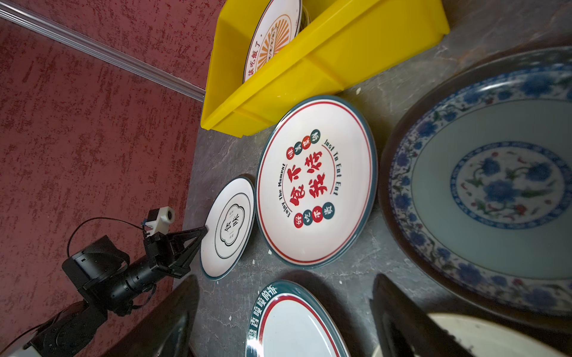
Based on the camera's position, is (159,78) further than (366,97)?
Yes

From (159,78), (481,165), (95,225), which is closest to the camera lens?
(481,165)

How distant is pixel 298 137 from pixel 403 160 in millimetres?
149

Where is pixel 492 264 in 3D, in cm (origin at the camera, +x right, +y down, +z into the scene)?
(13.8, 5.6, 13.1)

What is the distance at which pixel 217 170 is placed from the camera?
0.54 m

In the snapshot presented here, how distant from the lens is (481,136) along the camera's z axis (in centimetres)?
14.5

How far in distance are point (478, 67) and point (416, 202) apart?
10.0 centimetres

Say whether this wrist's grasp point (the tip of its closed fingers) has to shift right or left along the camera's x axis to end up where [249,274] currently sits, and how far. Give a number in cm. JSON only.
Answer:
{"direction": "left", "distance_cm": 5.5}

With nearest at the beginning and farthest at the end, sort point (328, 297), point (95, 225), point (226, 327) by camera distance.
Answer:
1. point (328, 297)
2. point (226, 327)
3. point (95, 225)

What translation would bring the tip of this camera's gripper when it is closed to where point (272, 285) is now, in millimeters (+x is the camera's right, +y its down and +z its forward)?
(-12, 86, 167)

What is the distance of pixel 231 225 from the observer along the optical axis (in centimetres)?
39.2

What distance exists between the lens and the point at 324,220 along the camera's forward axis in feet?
0.76

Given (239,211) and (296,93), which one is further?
(239,211)

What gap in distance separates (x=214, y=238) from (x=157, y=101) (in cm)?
59.5

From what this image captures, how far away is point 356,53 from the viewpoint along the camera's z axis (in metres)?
0.19

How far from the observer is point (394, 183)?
177mm

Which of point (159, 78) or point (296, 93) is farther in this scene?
point (159, 78)

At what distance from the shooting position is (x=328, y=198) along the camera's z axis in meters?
0.23

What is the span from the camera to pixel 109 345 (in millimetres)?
585

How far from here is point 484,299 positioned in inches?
4.81

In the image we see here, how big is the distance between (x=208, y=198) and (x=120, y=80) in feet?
1.69

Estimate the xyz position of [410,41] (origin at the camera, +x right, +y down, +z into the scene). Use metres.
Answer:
(0.113, -0.110, 0.177)

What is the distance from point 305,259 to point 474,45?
0.777ft

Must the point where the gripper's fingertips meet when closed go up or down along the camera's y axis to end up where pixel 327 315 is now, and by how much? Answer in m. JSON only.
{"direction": "down", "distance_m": 0.078}

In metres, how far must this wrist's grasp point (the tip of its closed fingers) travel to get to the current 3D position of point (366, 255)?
0.13

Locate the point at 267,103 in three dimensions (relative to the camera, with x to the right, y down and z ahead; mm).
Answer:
(-22, -95, 289)

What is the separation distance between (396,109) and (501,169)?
0.09 meters
